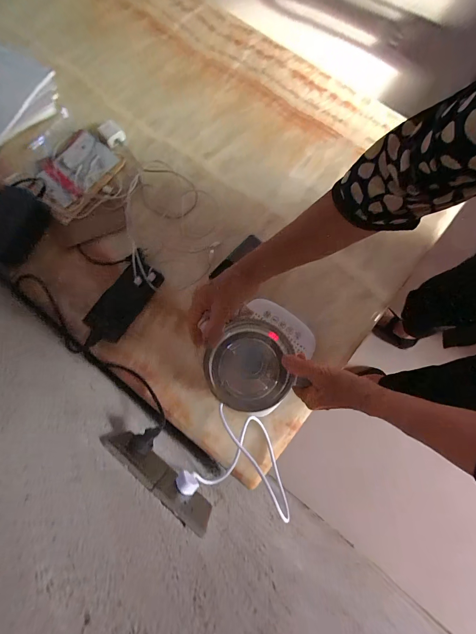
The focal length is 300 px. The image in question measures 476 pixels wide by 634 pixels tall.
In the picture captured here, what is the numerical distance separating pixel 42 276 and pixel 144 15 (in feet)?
2.463

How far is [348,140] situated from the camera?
71.0cm

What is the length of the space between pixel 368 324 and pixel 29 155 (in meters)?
0.886

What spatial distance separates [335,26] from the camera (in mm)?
1354

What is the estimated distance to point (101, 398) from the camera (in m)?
0.542

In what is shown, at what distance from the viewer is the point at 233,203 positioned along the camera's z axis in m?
0.684

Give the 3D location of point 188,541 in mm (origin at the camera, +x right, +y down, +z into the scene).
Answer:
(-56, 257, 347)

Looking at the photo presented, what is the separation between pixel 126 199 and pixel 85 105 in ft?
0.972

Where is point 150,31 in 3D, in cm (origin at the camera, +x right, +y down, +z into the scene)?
(-22.9, -74.7, 79.5)

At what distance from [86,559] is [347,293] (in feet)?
1.944

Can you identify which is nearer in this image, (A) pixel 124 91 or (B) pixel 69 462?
(B) pixel 69 462

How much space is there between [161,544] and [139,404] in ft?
1.067

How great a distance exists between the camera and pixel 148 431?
46.4 cm

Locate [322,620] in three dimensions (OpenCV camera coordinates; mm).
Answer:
(117, 417, 418)

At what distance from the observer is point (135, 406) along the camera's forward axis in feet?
1.988

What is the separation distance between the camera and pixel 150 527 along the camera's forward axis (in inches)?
12.75

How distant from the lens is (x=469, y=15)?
153.3cm

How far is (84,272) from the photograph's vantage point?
0.665 m

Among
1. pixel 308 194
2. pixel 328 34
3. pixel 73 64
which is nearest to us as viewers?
pixel 308 194

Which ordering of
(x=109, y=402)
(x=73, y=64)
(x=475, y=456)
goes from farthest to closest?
(x=73, y=64) > (x=109, y=402) > (x=475, y=456)

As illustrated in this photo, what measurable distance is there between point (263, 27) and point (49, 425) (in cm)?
169.8

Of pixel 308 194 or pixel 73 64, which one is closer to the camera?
pixel 308 194

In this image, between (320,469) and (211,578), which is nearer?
(211,578)
